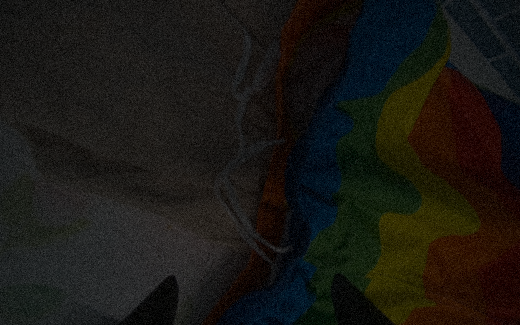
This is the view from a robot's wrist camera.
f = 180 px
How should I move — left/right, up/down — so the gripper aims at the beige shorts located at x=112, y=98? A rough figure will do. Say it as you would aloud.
Left by eleven centimetres, up by seven centimetres.
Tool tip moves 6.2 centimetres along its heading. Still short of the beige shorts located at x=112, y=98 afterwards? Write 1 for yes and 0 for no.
1
